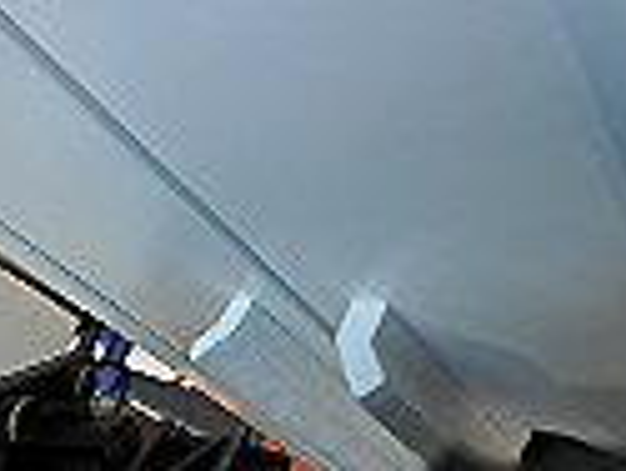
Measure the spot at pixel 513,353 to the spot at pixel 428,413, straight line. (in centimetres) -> Approximately 2.8cm
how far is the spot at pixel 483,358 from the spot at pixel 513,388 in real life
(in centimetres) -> Approximately 1.7cm
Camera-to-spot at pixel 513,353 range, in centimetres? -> Approximately 11.7cm
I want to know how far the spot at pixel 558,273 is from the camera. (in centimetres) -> Approximately 8.6cm
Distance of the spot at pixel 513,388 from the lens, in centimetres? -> Approximately 13.3cm
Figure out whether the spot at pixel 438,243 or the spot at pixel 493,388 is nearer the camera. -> The spot at pixel 438,243
